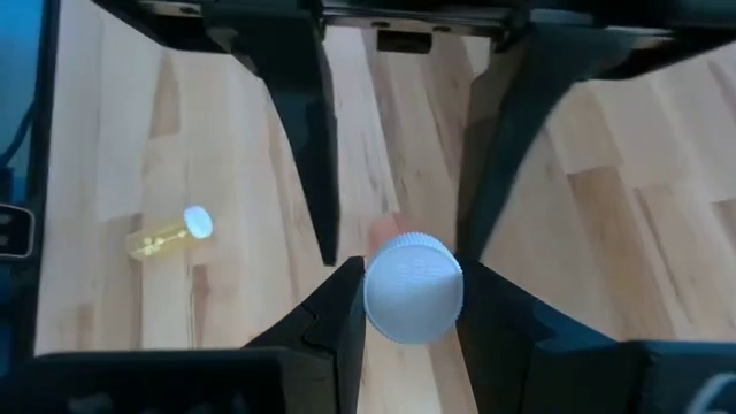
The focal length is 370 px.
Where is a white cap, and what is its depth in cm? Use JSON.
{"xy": [198, 219], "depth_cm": 29.8}
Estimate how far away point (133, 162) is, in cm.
33.7
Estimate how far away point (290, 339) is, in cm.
6.1
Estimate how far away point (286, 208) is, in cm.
30.8
